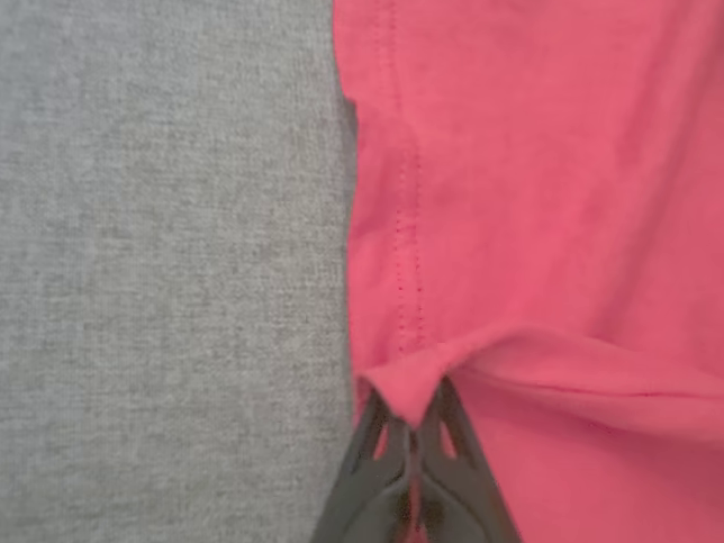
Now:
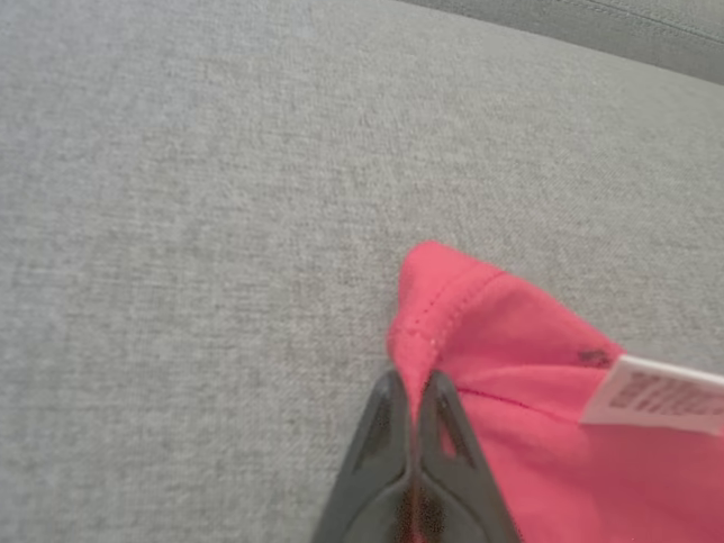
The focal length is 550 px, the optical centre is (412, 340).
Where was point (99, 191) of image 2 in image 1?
out of view
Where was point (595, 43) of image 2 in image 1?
out of view
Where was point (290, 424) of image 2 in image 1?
out of view
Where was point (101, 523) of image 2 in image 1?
out of view
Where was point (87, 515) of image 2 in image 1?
out of view
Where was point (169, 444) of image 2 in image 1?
out of view
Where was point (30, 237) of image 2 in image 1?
out of view
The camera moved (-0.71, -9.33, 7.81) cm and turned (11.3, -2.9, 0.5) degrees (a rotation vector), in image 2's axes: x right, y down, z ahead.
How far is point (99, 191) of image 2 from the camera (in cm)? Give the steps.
Same point in image 1: out of view, so can't triangulate
Estimated depth ≈ 11.2 cm
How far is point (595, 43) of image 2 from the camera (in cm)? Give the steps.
Same point in image 1: out of view, so can't triangulate
Estimated depth ≈ 38.1 cm
